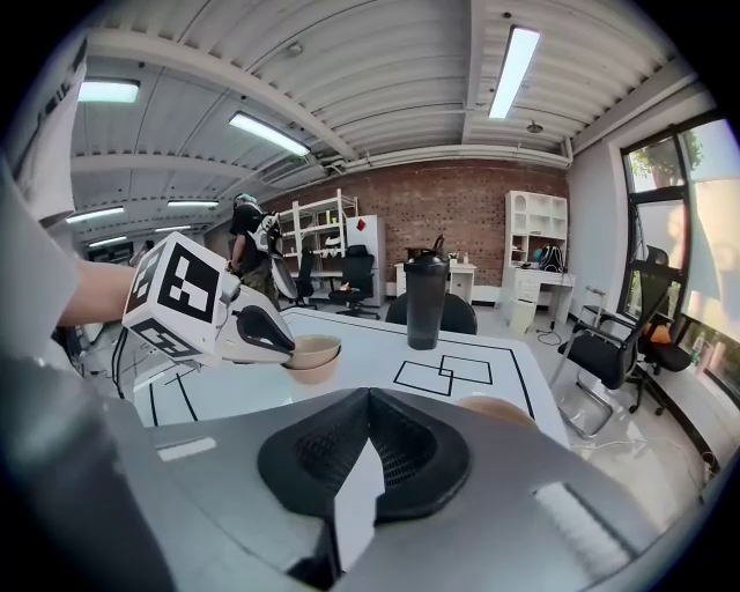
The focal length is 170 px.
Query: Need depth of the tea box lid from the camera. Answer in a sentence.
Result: I can't spot any tea box lid.
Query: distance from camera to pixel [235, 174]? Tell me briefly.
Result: Depth: 2.43 metres.
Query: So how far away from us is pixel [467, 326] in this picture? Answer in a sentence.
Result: I'd estimate 0.70 metres.
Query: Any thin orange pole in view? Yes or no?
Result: no
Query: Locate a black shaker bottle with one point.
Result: [423, 300]
